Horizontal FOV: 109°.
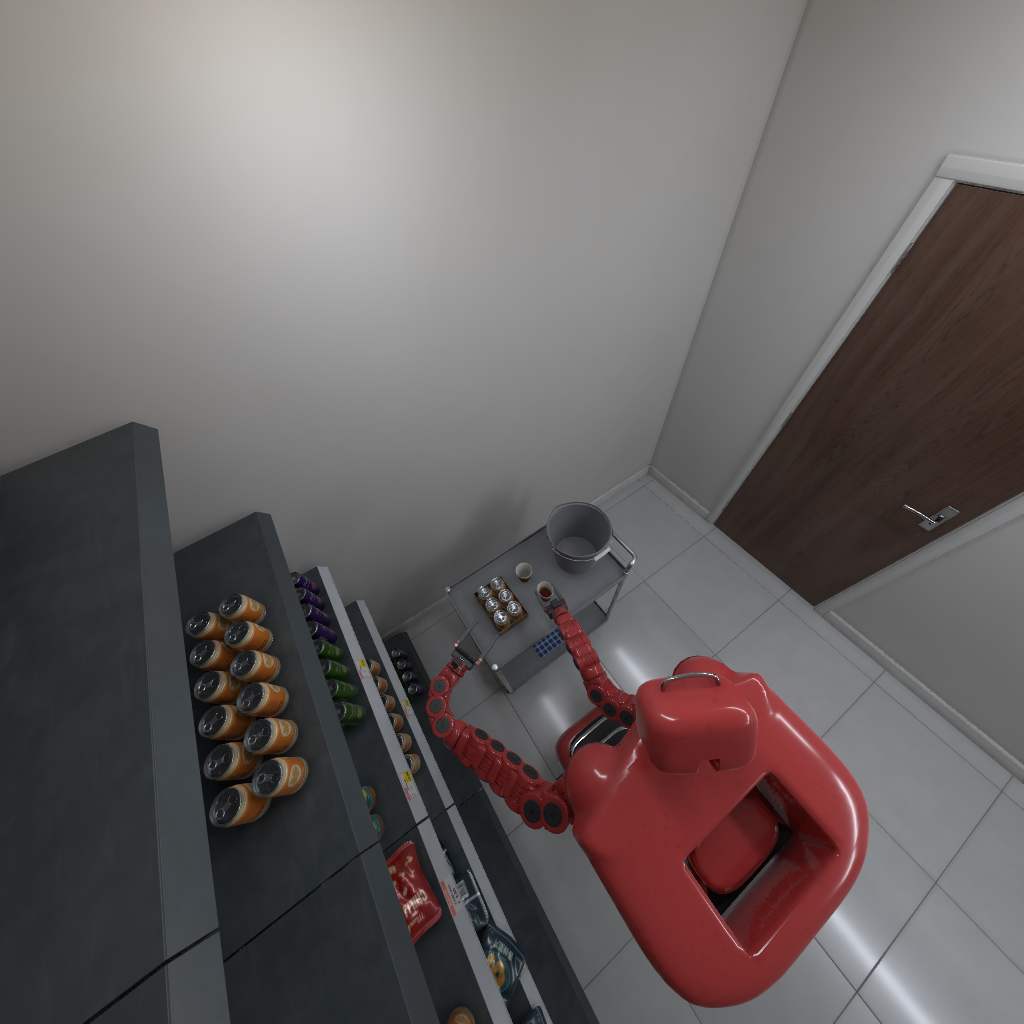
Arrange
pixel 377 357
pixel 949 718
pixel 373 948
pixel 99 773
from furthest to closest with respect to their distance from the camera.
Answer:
pixel 949 718 → pixel 377 357 → pixel 373 948 → pixel 99 773

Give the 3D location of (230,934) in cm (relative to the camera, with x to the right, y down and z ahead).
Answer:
(-51.1, 76.6, 65.8)

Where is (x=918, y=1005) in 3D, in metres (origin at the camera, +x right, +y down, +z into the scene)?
(1.655, 2.010, 1.478)

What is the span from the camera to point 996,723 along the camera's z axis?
5.846 ft

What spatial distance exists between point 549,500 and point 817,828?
1909 mm

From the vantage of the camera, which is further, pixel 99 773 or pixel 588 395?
pixel 588 395

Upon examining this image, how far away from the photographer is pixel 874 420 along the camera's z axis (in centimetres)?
156.8

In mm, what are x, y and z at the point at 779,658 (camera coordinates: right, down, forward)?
(1633, 894, 2215)

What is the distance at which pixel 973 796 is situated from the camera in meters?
1.801

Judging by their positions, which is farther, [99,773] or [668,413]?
[668,413]

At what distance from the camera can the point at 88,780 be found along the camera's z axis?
45.6 centimetres

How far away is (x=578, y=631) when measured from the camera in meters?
1.330

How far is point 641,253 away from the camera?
4.790 feet

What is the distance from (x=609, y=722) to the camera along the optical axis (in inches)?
73.66

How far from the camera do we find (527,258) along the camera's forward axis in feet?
3.950

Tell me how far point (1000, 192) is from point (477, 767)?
223.2 cm

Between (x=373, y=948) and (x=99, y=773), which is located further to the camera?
(x=373, y=948)

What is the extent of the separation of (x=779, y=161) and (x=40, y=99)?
2.077m

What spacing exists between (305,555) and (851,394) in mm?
2466

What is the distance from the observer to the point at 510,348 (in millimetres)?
1413

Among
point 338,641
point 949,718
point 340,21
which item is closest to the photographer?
point 340,21

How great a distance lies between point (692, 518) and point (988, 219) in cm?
194.8

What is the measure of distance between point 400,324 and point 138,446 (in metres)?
0.723
